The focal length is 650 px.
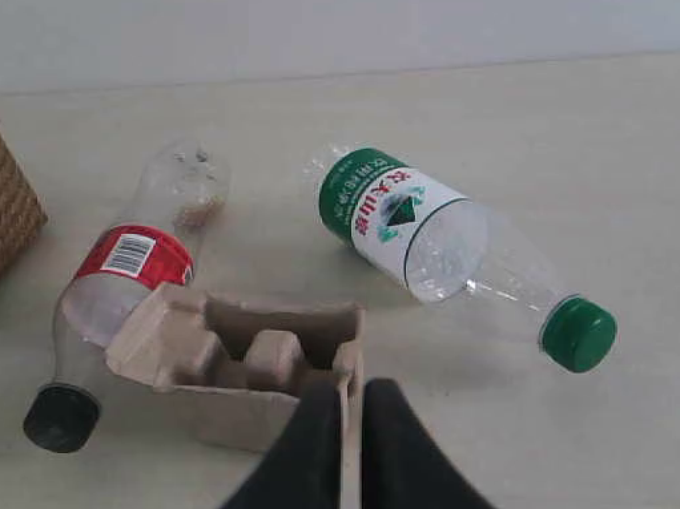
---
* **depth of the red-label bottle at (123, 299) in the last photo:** 35.7 centimeters.
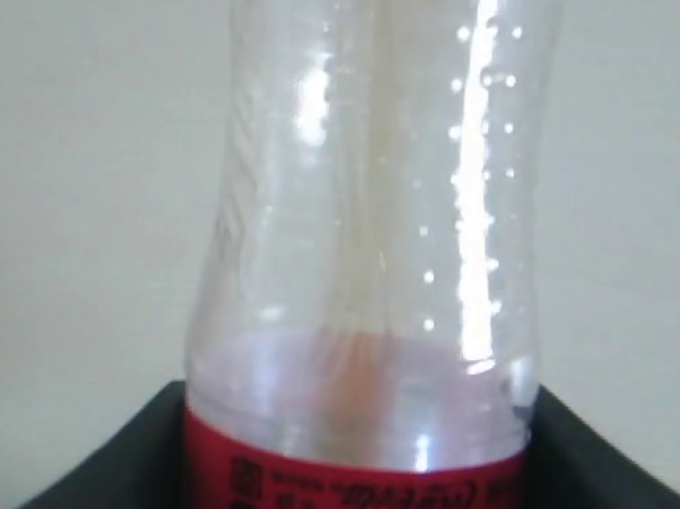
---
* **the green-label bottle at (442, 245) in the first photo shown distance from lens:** 36.4 centimeters.
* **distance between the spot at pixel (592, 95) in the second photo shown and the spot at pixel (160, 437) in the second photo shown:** 31.1 centimeters.
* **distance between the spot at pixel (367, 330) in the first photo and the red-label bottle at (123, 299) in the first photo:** 13.6 centimeters.
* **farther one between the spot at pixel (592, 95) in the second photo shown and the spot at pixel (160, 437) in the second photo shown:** The spot at pixel (592, 95) in the second photo shown.
